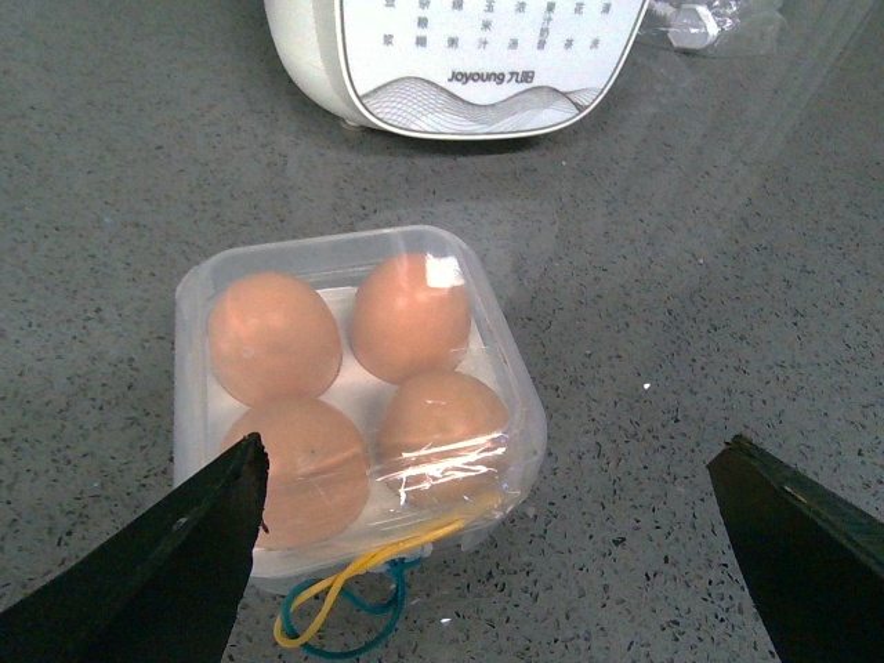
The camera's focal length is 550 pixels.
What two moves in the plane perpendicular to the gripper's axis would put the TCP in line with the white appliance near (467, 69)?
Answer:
4 mm right, then 50 mm up.
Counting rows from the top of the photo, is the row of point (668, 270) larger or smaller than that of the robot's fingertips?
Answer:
Smaller.
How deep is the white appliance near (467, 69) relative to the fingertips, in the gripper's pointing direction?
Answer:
221 mm.
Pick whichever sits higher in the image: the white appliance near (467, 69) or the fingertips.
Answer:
The white appliance near (467, 69).
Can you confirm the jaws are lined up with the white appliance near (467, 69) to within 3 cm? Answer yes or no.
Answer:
No.
